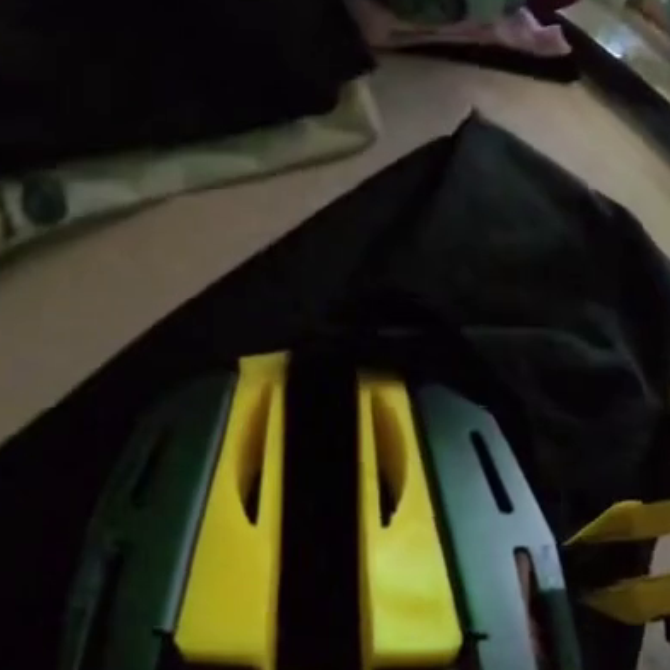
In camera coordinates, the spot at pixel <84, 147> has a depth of 27.9 cm.
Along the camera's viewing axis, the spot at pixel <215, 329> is 30.0 cm out.
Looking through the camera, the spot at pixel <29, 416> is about 24.5 cm away.
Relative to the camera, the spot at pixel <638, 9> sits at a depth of 111.9 cm.
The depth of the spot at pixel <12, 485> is 22.1 cm.
